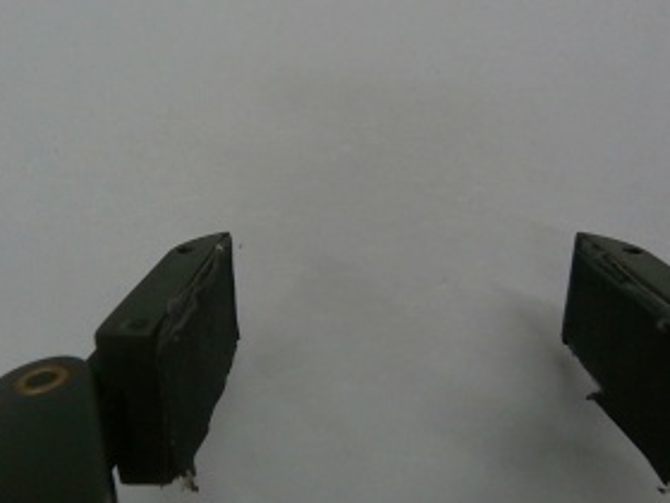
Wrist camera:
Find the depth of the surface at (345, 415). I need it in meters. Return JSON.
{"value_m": 0.106}

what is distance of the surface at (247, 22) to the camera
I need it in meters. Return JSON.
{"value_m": 0.158}

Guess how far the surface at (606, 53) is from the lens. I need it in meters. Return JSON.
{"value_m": 0.144}

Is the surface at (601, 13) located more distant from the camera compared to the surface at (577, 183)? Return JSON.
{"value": true}

